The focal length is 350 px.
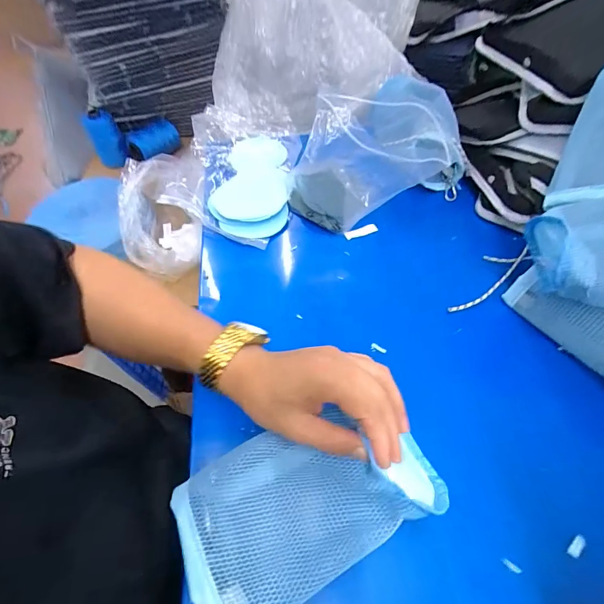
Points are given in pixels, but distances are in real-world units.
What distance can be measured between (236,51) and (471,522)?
0.856 meters

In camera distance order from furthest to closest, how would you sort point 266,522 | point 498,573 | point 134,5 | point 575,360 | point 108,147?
1. point 108,147
2. point 134,5
3. point 575,360
4. point 498,573
5. point 266,522

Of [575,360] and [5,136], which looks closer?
[575,360]

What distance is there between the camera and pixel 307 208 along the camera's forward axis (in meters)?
0.544

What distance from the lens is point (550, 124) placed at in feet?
1.665

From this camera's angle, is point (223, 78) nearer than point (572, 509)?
No

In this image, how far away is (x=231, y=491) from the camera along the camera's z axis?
0.296 m

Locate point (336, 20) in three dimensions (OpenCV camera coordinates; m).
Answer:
(0.061, -0.493, 0.611)

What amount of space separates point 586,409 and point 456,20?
2.449ft

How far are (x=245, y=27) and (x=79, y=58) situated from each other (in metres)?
0.340

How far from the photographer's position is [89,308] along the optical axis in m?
0.319

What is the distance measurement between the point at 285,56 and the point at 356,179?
0.309m

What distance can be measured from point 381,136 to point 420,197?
0.148 m

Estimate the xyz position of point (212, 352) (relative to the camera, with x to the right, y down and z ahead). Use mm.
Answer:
(-75, 42, 292)

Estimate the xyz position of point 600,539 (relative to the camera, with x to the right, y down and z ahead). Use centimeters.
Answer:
(28.8, 23.0, 33.8)

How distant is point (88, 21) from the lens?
63.6 centimetres

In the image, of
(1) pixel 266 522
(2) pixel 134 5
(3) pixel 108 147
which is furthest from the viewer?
(3) pixel 108 147

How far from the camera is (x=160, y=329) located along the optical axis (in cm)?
30.1

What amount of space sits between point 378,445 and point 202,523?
161mm

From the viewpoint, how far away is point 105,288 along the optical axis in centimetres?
32.4

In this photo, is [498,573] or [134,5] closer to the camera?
[498,573]

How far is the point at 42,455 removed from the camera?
0.216 meters

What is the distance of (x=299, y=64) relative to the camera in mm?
648
